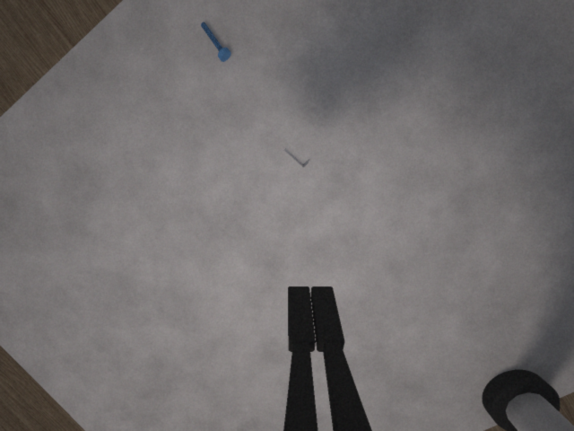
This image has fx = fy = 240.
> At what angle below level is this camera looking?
About 78°
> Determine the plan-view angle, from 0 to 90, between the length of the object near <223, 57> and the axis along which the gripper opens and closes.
About 53°
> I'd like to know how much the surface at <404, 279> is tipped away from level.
About 0°
